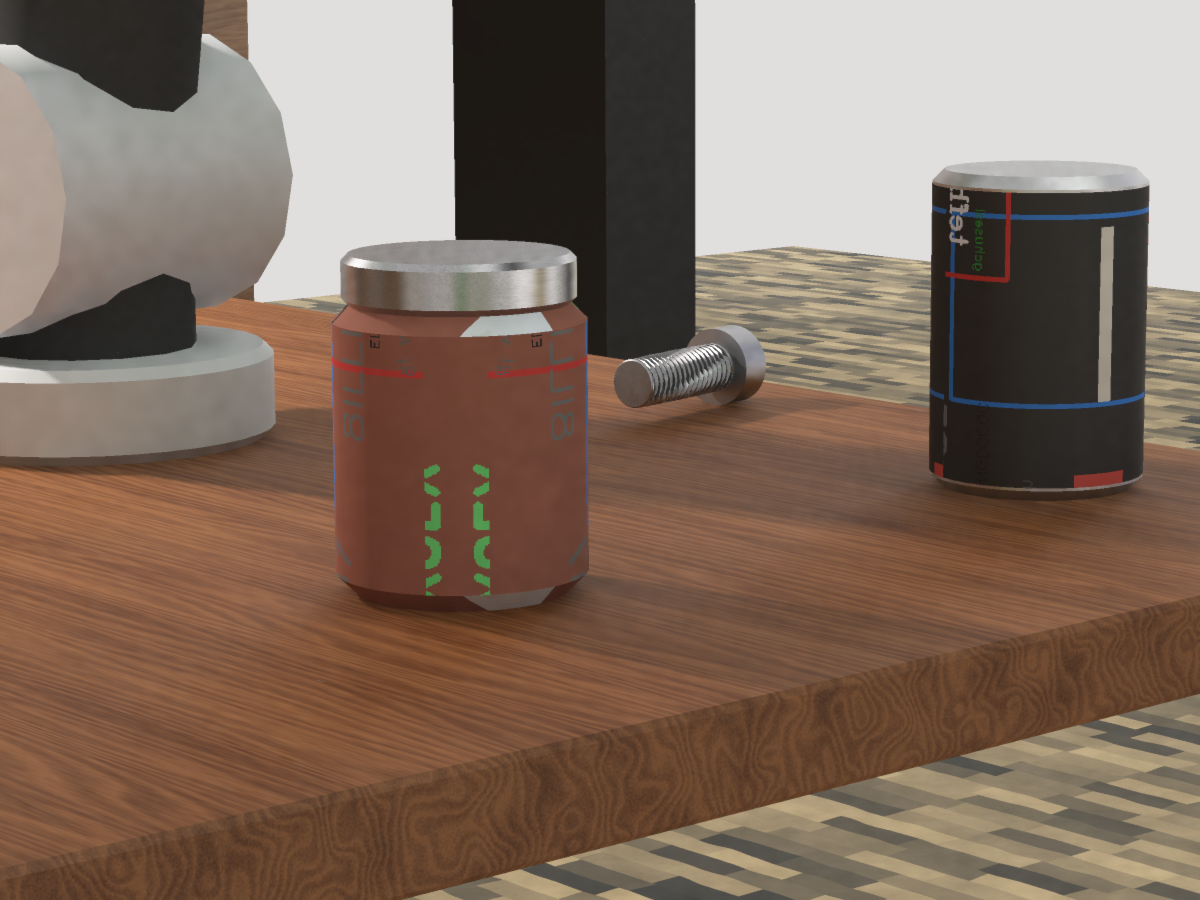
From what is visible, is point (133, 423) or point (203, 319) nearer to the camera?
point (133, 423)

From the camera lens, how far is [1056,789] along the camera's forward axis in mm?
3059

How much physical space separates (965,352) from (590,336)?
2.610 meters

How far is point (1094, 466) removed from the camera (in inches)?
43.86

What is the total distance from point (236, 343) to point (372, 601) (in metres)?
0.312

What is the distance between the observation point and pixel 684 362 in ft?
4.247

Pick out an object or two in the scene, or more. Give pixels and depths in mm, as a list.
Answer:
- jar (460, 425): 937 mm
- bolt (696, 370): 1296 mm

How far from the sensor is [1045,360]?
110.5cm

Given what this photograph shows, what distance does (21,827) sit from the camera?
73.8cm

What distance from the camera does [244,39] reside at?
6208mm

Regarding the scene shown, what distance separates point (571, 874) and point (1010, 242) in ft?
5.796

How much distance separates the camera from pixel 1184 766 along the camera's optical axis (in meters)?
3.136

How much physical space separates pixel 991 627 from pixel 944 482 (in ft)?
0.689

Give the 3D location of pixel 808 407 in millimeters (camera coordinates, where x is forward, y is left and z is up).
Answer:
(1317, -83, 17)

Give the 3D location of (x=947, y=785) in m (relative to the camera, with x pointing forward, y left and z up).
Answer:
(3.075, -0.325, -0.314)

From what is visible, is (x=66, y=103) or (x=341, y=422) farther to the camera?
(x=66, y=103)

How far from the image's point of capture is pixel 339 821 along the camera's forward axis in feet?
2.507

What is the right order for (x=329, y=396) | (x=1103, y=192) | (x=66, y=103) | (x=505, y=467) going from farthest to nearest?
(x=329, y=396), (x=66, y=103), (x=1103, y=192), (x=505, y=467)
